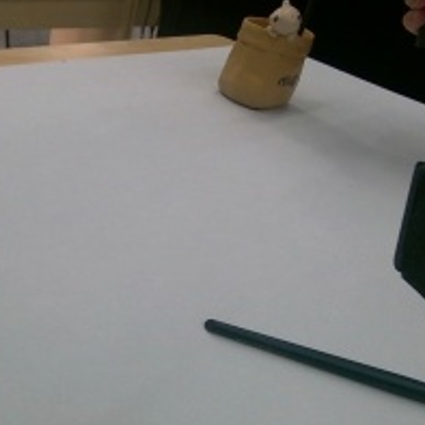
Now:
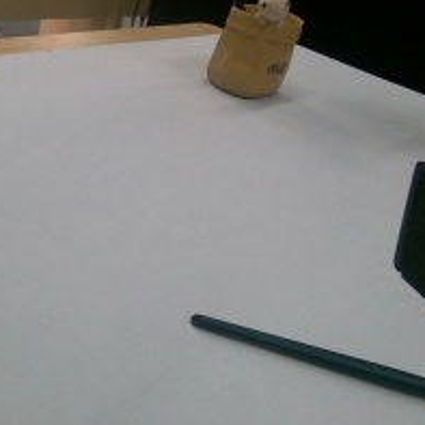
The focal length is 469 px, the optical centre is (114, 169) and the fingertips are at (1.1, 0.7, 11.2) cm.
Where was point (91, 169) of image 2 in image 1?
[104, 176]
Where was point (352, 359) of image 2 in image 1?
[361, 365]
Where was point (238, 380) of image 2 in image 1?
[249, 383]
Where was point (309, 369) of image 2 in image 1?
[321, 375]
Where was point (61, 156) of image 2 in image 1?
[75, 163]
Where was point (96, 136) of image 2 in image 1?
[109, 145]
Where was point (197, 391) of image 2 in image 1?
[209, 393]
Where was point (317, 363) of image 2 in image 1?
[328, 369]
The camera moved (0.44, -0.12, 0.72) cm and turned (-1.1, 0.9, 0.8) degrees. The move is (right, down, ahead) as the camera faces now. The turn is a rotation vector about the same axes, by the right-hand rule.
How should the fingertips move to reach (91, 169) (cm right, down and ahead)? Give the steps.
Same point in image 1: (104, 176)
Lens distortion: small
Without the rotation = (104, 176) rotated by (1.1, -0.9, -0.8) degrees = (97, 167)
Disparity in x = 97 - 91 = 6 px, too small to triangulate
Depth by eye ≈ 30.7 cm
Right of the camera = (x - centre x) × depth / focal length = (91 - 114) × 30.7 / 469 = -1.5 cm
Down from the camera = (y - centre y) × depth / focal length = (169 - 169) × 30.7 / 469 = 0.0 cm
Offset = (right, down, depth) - fingertips = (-1.5, 0.0, 30.7) - (1.1, 0.7, 11.2) = (-2.6, -0.7, 19.5) cm
Would the fingertips close on that exact spot? no
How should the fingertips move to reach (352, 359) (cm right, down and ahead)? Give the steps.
Same point in image 1: (361, 365)
Lens distortion: small
Without the rotation = (361, 365) rotated by (1.1, -0.9, -0.8) degrees = (352, 350)
Disparity in y = 350 - 359 = -9 px, too small to triangulate
Depth by eye ≈ 20.2 cm
Right of the camera ≈ 10.4 cm
Down from the camera ≈ 8.3 cm
Offset = (right, down, depth) - fingertips = (10.4, 8.3, 20.2) - (1.1, 0.7, 11.2) = (9.3, 7.6, 9.0) cm
Would the fingertips close on that exact spot? no
